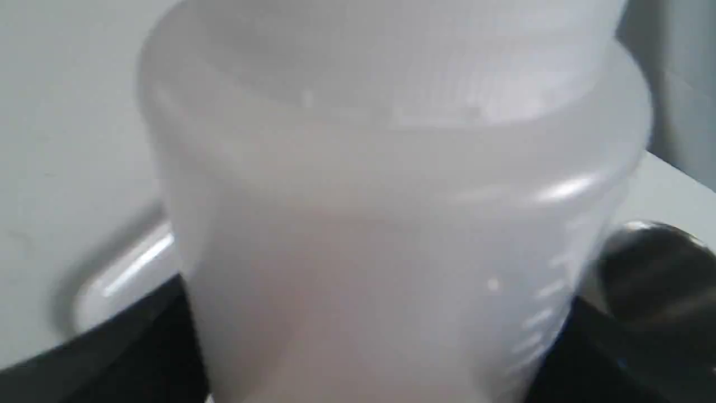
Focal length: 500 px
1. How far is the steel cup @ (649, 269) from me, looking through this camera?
approx. 0.312 m
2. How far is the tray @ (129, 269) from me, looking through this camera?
approx. 0.340 m
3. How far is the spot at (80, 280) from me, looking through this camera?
approx. 0.330 m
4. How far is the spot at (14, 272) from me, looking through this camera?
approx. 0.323 m
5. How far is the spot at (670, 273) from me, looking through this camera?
approx. 0.307 m
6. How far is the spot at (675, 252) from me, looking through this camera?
approx. 0.298 m
